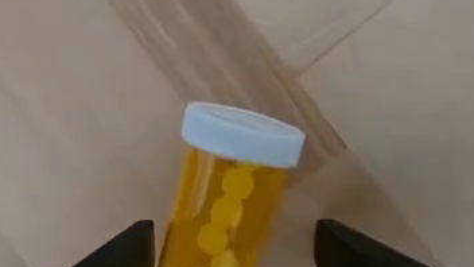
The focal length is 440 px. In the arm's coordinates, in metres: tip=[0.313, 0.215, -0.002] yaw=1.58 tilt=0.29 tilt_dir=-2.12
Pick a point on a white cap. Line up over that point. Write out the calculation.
White cap: at (243, 135)
Spot straight below the gripper: (234, 235)
Gap right in the picture ~ 0.003 m
Gap up in the picture ~ 0.028 m
Picture right, in the arm's axes = (cos(yaw), sin(yaw)) = (cos(1.58), sin(1.58)) = (-0.009, 1.000)
Picture up, in the arm's axes = (-sin(yaw), cos(yaw)) = (-1.000, -0.009)
Move = gap right * picture right + gap up * picture up = 0.003 * (-0.009, 1.000) + 0.028 * (-1.000, -0.009) = (-0.028, 0.003) m
Goal = tip + move = (0.313, 0.215) + (-0.028, 0.003) = (0.285, 0.218) m
Distance to move = sqrt((-0.028)**2 + 0.003**2) = 0.028 m
Lined up before moving (within 0.02 m)? 0.028 >= 0.02, so no
